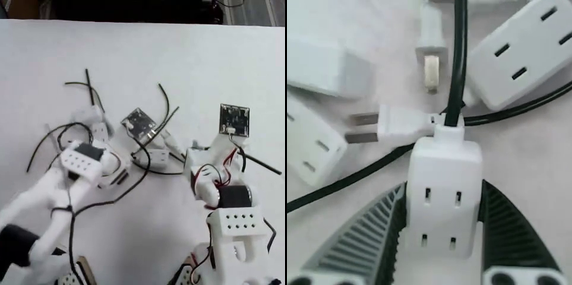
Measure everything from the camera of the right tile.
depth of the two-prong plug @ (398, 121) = 118 mm
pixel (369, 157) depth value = 144 mm
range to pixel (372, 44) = 139 mm
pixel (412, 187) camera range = 104 mm
